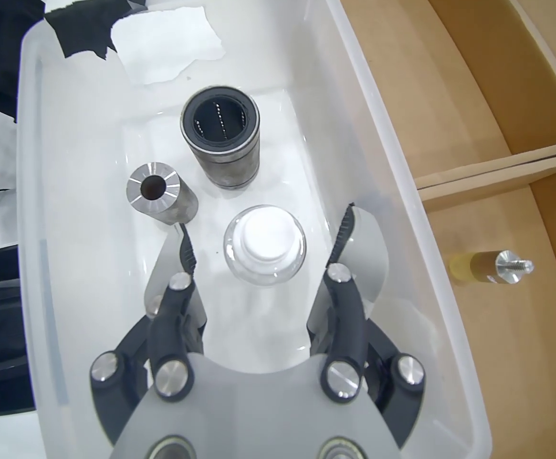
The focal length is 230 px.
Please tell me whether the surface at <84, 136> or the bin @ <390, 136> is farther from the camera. The surface at <84, 136>.
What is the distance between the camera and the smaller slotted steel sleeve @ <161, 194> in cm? Around 16.0 cm.
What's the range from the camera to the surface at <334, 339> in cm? Around 6.8 cm.
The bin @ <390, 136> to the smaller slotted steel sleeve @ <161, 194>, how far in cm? Around 15.2 cm.
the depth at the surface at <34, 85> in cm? Around 11.7 cm.
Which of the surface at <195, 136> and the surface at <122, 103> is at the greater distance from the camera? The surface at <122, 103>.
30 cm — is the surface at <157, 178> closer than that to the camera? Yes.
